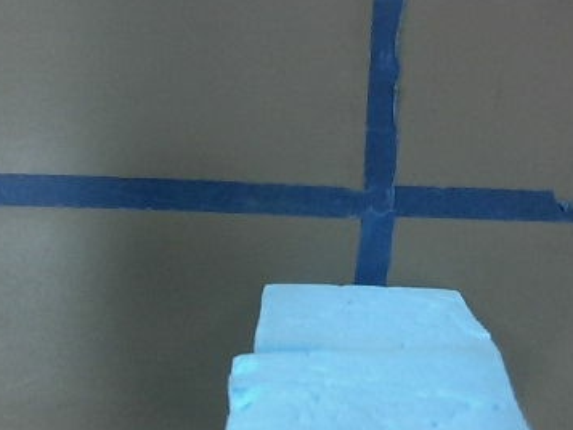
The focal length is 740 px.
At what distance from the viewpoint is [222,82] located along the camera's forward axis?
8.93 inches

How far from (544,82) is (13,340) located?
0.608 feet

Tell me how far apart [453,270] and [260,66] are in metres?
0.087

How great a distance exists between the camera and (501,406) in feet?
0.464

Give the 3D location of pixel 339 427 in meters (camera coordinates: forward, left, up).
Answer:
(0.136, -0.010, -0.039)

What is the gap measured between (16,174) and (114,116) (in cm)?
3.6

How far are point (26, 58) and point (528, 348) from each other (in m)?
0.181

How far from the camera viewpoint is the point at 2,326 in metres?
0.241

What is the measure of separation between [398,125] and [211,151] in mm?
58

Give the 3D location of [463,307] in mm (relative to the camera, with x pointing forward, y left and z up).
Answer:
(217, -52, -27)

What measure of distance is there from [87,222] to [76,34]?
5.7 cm

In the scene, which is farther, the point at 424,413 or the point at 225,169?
the point at 225,169

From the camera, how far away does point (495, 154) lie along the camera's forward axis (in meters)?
0.227

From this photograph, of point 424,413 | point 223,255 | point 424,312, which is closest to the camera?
point 424,413

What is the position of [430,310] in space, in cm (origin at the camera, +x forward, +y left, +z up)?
(21.4, -4.2, -2.8)

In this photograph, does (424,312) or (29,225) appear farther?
(29,225)

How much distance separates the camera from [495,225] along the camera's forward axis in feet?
0.757

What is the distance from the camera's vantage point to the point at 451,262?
23.3 cm

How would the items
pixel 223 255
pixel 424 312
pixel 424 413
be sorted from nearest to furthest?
pixel 424 413 < pixel 424 312 < pixel 223 255

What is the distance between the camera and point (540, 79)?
0.223 meters

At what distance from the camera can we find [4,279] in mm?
239

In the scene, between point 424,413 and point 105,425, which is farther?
point 105,425

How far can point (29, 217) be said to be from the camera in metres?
0.235
